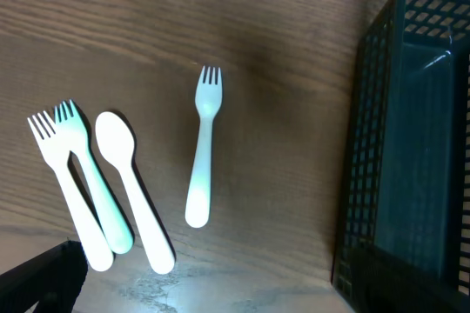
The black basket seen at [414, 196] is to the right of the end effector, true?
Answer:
yes
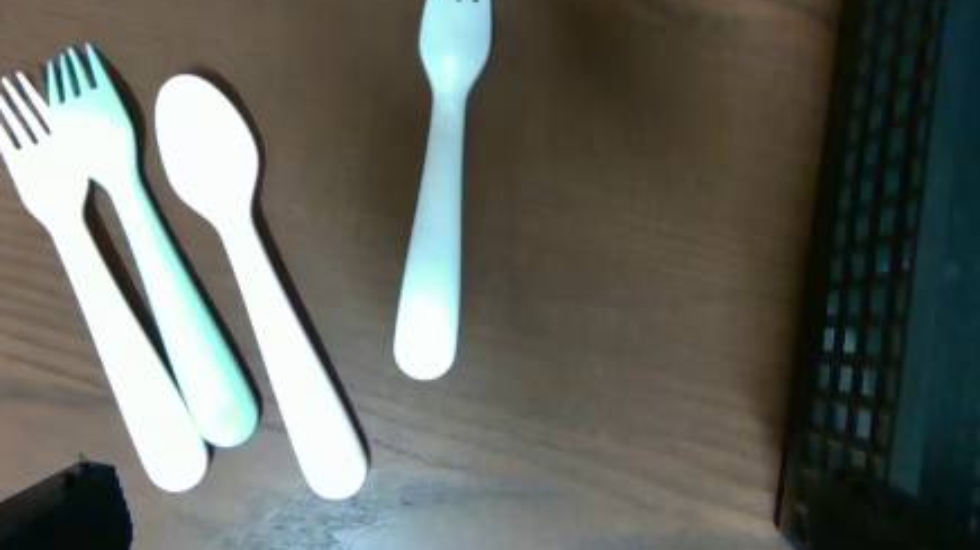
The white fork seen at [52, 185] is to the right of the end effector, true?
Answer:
no
